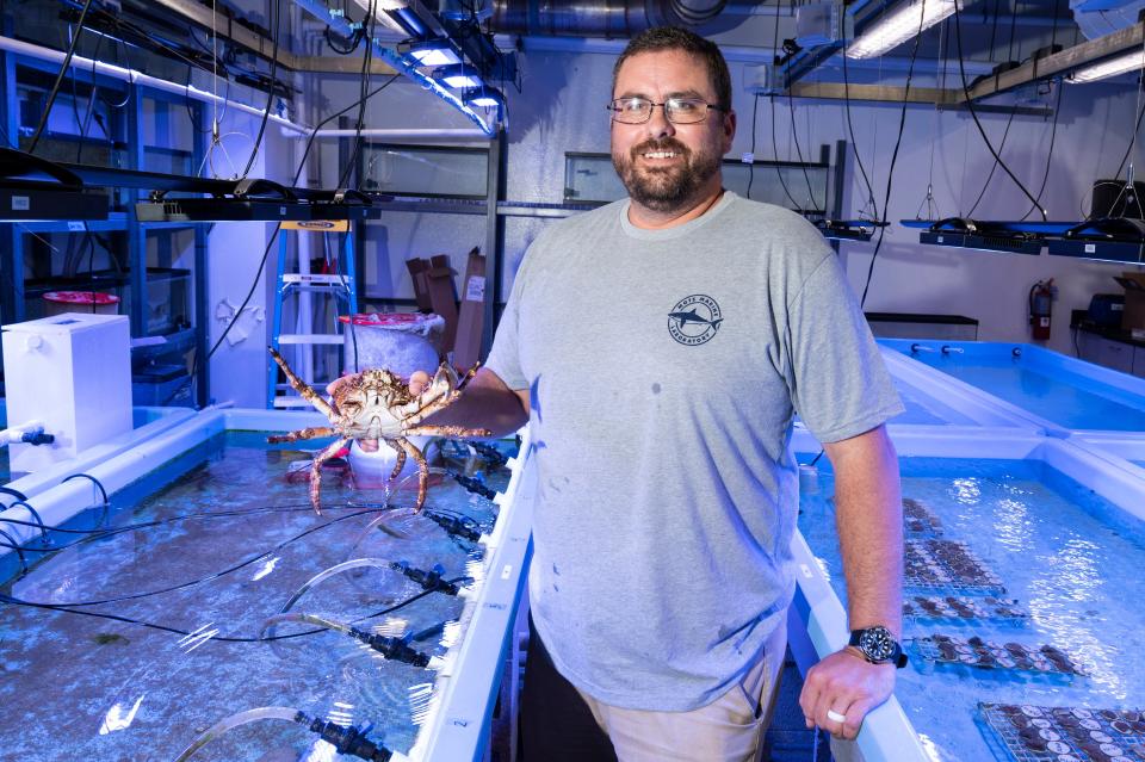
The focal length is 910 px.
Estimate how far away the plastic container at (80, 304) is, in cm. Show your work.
Edges: (43, 303), (120, 301)
Real size: about 40.3 cm
Size in pixels = sqrt((120 - 43)^2 + (303 - 301)^2) = 77 px
Distance from the camera = focal length * real size / size in pixels = 910 * 40.3 / 77 = 476.3 cm
